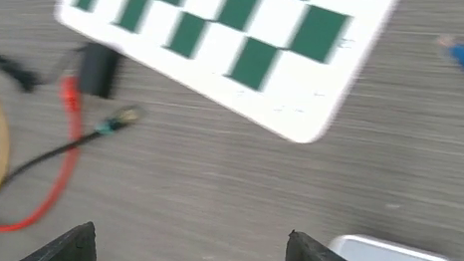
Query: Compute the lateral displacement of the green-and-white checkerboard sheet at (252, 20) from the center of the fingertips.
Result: Right by 4.9 cm.
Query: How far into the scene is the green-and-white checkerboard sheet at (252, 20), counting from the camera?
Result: 34.4 cm.
